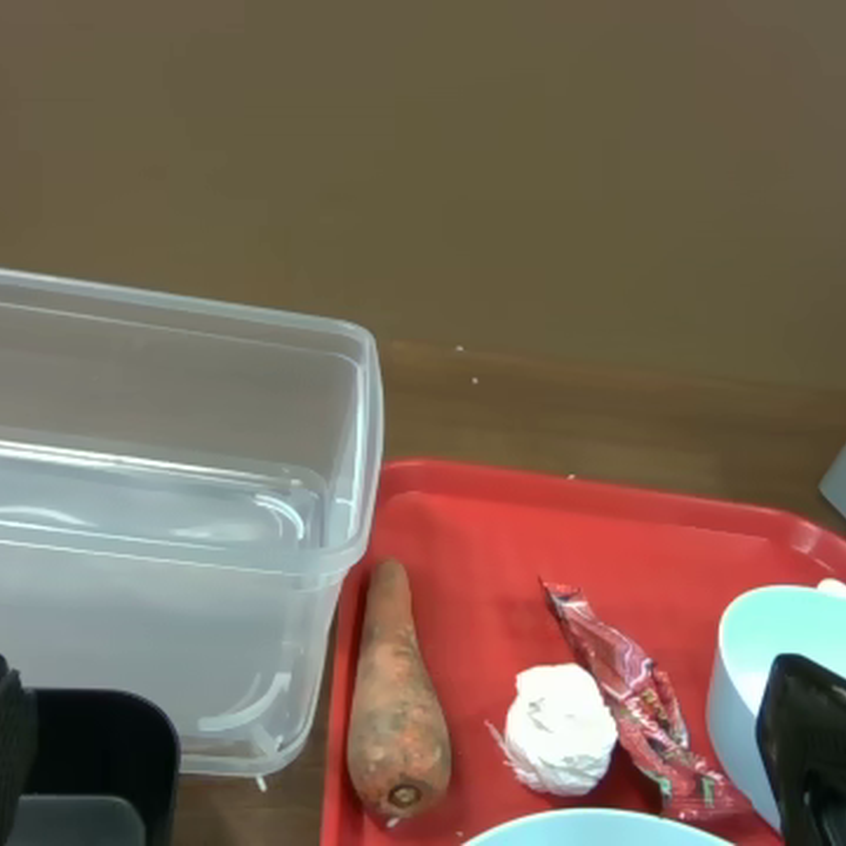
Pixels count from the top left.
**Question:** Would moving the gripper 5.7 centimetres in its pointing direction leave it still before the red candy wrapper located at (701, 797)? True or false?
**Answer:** true

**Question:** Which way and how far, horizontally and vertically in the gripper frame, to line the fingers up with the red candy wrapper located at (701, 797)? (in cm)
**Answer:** You'd move 11 centimetres right and 16 centimetres down.

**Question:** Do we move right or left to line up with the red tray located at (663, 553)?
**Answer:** Right, judging by the image.

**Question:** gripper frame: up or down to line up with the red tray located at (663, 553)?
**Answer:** You'd move down.

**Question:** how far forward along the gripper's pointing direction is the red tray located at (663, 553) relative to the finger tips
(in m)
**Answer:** Around 0.28 metres forward.

